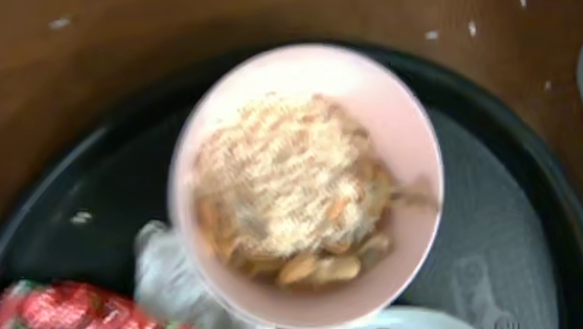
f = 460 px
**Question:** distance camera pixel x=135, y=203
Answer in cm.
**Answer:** about 21.6 centimetres

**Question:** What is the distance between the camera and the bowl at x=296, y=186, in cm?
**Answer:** about 21.4 centimetres

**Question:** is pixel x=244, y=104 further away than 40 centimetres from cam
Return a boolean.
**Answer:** false

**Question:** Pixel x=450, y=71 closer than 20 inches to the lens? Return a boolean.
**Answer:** true

